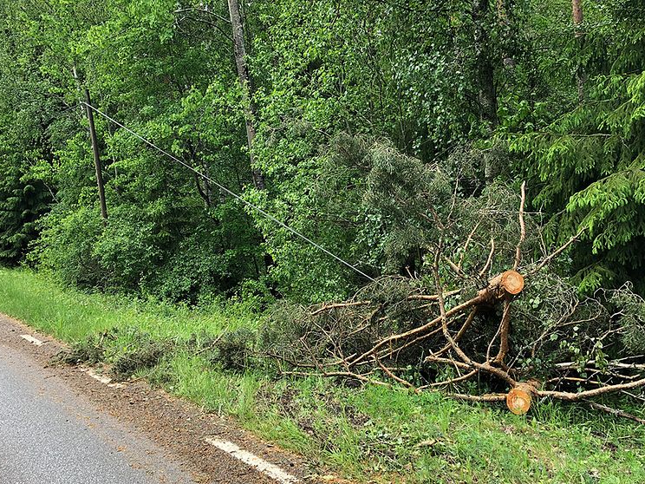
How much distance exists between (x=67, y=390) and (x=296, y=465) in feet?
10.3

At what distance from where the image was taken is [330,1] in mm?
10509

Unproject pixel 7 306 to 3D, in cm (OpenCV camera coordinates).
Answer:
(-618, 127, 1073)

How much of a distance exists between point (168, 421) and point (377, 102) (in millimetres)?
7501

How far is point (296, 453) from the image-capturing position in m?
4.17

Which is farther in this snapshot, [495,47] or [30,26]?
[30,26]

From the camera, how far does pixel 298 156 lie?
11.1 m

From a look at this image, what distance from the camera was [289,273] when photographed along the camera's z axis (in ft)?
38.2

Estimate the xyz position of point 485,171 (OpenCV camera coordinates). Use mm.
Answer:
(2265, -987, 7935)

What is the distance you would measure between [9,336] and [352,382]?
229 inches

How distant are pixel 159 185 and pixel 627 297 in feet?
43.0

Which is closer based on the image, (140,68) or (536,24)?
(536,24)

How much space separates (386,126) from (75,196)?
1401 cm

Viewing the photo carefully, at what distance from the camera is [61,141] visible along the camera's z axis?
2177 cm

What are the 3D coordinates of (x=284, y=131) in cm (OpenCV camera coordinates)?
(-79, -230, 1166)

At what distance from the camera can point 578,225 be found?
22.3 feet

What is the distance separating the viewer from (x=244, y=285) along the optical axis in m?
14.9

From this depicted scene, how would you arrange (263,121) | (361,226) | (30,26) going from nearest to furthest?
(361,226)
(263,121)
(30,26)

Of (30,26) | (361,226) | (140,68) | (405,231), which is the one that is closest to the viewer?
(405,231)

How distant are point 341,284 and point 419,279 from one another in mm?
4279

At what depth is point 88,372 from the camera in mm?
6545

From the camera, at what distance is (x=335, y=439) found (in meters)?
4.19

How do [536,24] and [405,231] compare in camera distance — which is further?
[536,24]
